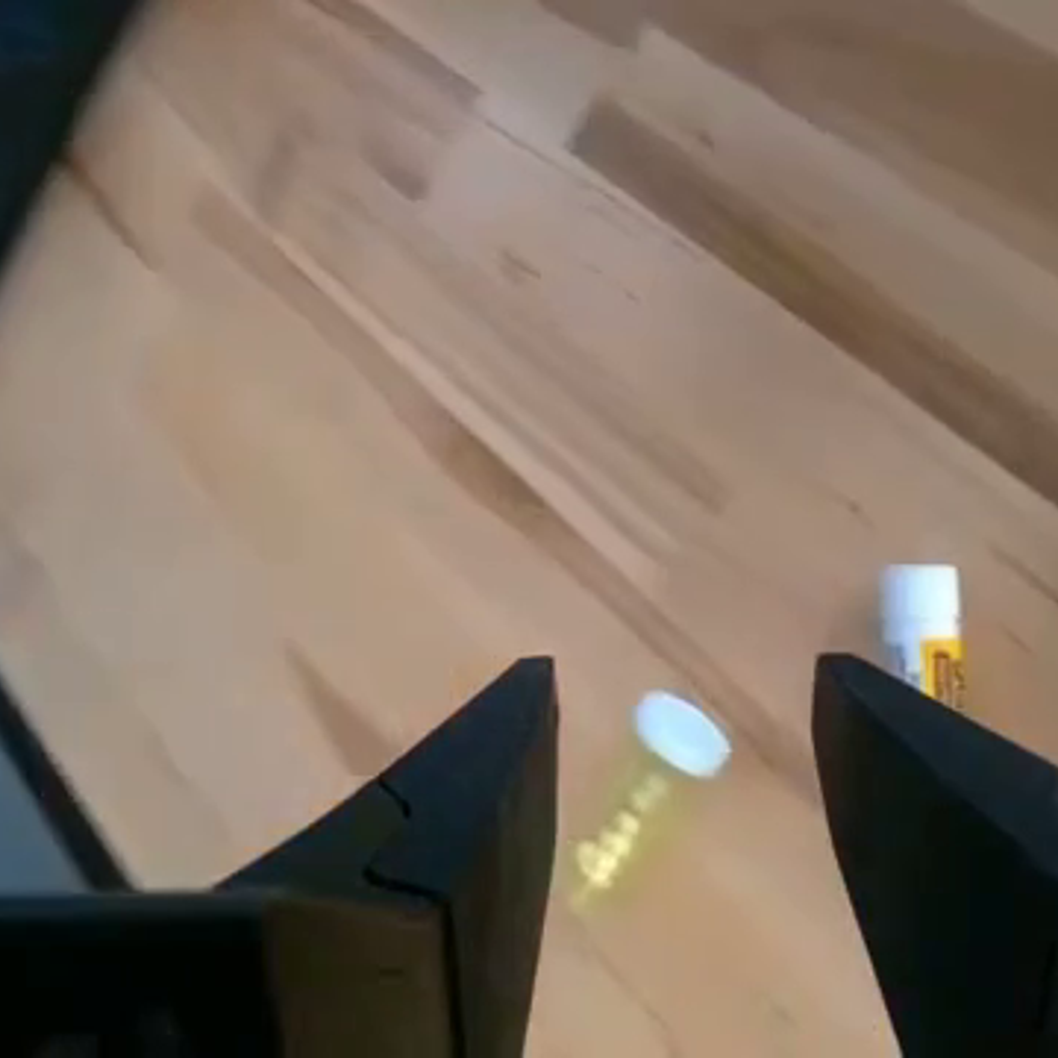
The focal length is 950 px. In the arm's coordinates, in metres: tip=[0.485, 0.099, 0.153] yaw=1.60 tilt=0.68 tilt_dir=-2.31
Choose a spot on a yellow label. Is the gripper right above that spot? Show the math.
Yellow label: pixel (938, 648)
Going straight down, the gripper lands at: (945, 653)
Offset right in the picture ≈ -0.001 m
Offset up in the picture ≈ 0.001 m
Picture right, in the arm's axes = (cos(yaw), sin(yaw)) = (cos(1.60), sin(1.60)) = (-0.029, 1.000)
Picture up, in the arm's axes = (-sin(yaw), cos(yaw)) = (-1.000, -0.029)
Move = offset right * picture right + offset up * picture up = -0.001 * (-0.029, 1.000) + 0.001 * (-1.000, -0.029) = (-0.001, -0.001) m
Target = tip + move = (0.485, 0.099) + (-0.001, -0.001) = (0.484, 0.098) m
Distance to move = sqrt((-0.001)^2 + (-0.001)^2) = 0.001 m
Lined up (within 0.02 m)? 0.001 < 0.02, so yes
